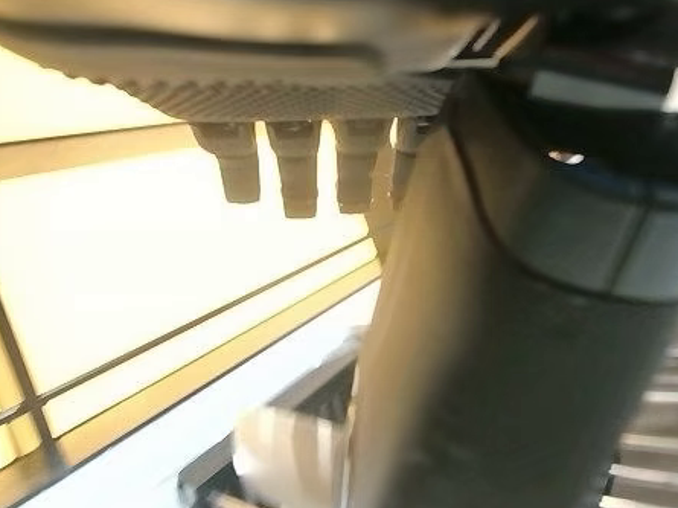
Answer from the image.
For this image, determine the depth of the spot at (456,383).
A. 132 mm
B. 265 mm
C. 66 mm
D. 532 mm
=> C
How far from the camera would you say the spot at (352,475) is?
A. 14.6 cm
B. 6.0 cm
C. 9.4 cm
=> C
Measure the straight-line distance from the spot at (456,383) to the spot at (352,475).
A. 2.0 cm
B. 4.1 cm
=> B
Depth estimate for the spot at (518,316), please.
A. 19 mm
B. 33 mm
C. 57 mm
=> C
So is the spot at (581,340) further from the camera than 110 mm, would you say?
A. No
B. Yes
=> A
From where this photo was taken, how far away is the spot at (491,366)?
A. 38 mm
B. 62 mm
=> B
